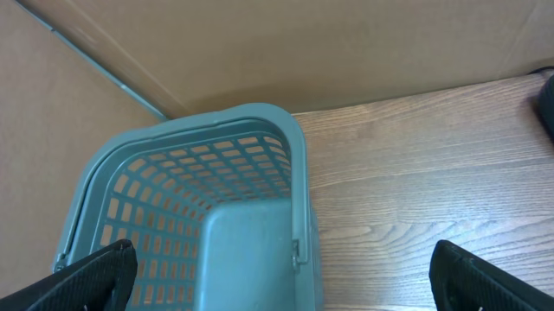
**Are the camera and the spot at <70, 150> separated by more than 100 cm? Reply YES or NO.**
NO

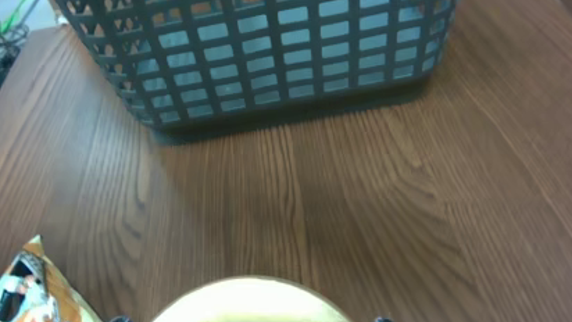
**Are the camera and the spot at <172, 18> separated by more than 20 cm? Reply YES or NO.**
YES

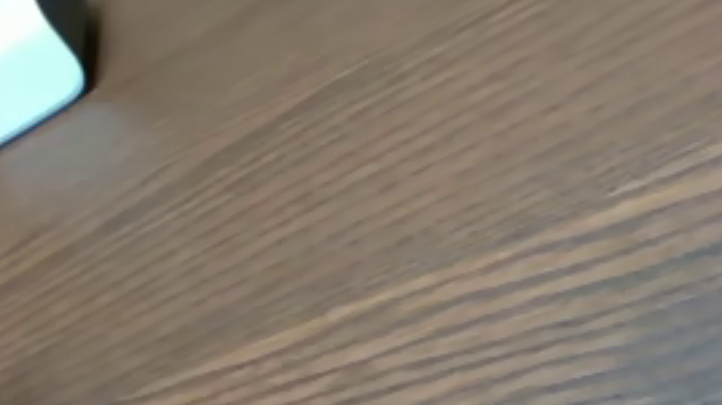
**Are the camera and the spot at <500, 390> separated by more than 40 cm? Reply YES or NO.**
NO

